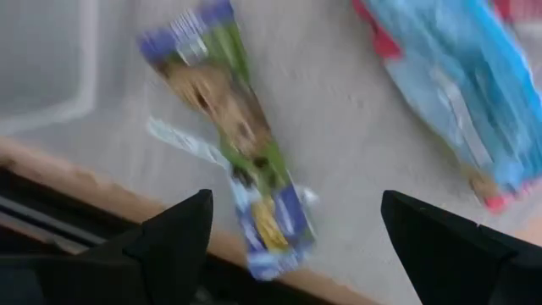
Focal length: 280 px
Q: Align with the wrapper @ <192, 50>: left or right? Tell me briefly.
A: The wrapper @ <192, 50> lies to the gripper's left.
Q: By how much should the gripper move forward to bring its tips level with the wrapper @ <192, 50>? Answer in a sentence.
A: Projected onto the approach axis, the distance from the fingertips to the wrapper @ <192, 50> comes to 3 centimeters.
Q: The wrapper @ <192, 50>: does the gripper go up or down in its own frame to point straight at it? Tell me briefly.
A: Move the gripper up.
